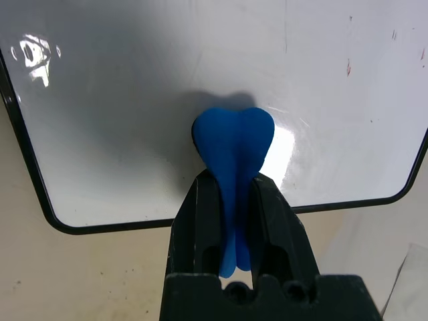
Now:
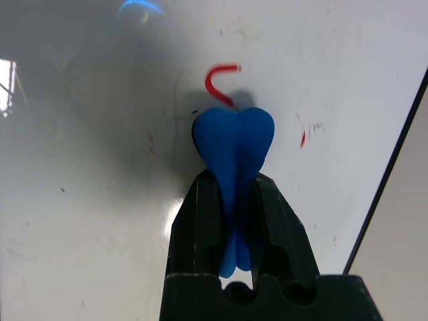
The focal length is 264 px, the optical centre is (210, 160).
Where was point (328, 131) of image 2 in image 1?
out of view
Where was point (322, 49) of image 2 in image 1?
out of view
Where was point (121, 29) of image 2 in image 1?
out of view
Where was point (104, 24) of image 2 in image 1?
out of view
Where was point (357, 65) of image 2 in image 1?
out of view
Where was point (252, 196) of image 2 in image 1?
on the gripper
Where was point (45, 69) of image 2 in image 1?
out of view
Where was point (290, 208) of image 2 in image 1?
on the gripper
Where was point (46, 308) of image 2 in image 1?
[72, 162]
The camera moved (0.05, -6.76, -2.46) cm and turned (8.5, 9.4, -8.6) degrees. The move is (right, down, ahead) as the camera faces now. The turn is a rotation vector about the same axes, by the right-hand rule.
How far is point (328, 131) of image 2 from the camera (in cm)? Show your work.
In image 1: out of view, so can't triangulate
Depth by eye ~ 14.1 cm
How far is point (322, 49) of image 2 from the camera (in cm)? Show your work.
In image 1: out of view, so can't triangulate
Depth by eye ~ 12.6 cm
